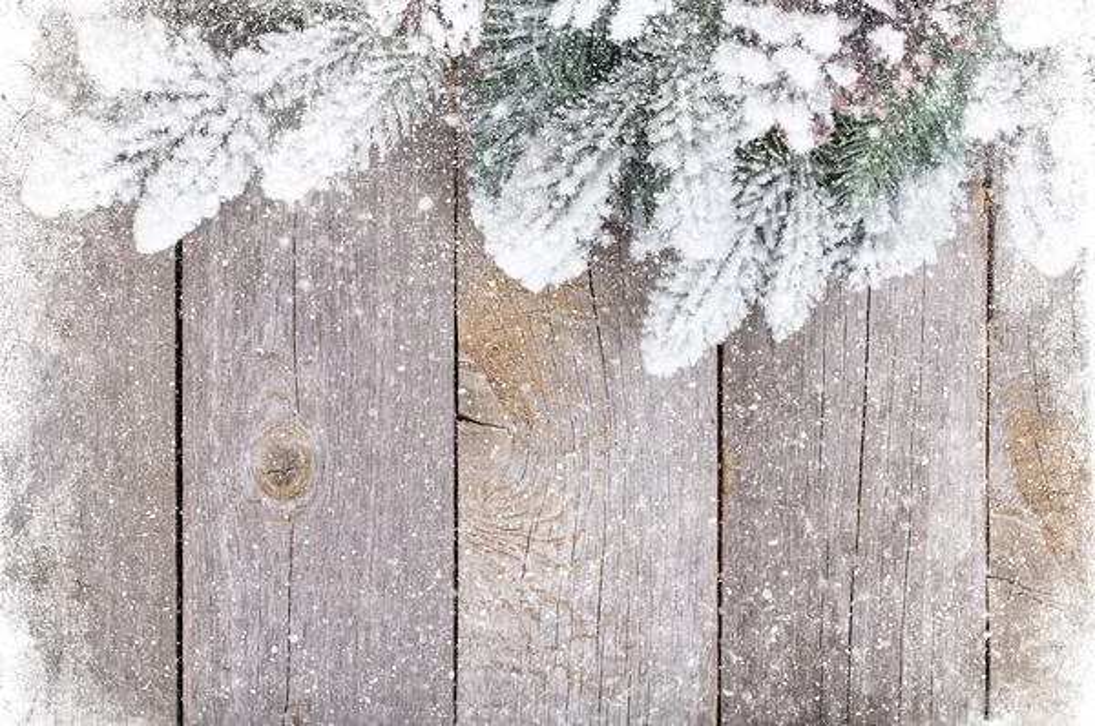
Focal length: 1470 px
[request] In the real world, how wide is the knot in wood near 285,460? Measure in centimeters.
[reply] Roughly 2.0 cm.
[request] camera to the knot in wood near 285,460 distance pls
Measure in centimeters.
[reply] Roughly 54.9 cm.
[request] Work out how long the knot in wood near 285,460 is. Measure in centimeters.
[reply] Roughly 3.0 cm.
